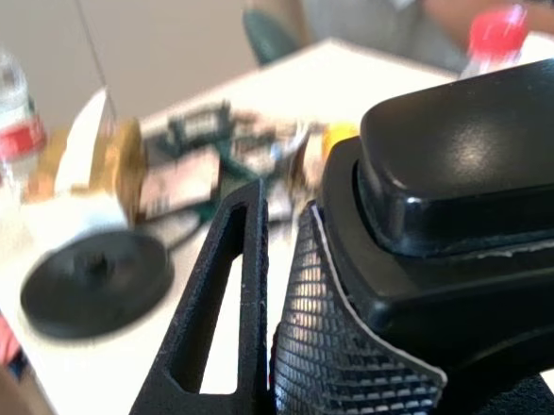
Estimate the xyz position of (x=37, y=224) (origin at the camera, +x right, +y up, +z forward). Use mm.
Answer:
(-234, -16, 602)

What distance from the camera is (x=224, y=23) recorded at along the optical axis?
2.124 meters

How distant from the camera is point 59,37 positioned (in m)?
1.822

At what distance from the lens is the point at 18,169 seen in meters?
0.682

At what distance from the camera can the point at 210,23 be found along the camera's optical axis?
82.46 inches

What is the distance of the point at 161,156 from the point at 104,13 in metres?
1.309

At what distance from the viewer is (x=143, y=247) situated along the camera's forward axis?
57.3 centimetres

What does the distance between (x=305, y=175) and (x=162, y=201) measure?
0.150m

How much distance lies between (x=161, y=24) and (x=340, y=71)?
123.2cm

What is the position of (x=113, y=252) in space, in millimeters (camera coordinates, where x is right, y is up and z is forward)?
(-151, -42, 571)

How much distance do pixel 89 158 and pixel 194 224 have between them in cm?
12.0

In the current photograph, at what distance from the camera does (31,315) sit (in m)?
0.522

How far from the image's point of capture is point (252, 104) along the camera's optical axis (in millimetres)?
863

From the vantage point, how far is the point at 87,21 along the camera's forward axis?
1.853 meters

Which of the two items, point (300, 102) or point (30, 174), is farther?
point (300, 102)

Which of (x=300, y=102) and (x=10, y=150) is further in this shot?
(x=300, y=102)

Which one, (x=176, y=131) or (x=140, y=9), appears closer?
(x=176, y=131)

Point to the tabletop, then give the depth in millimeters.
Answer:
(111, 370), 472 millimeters
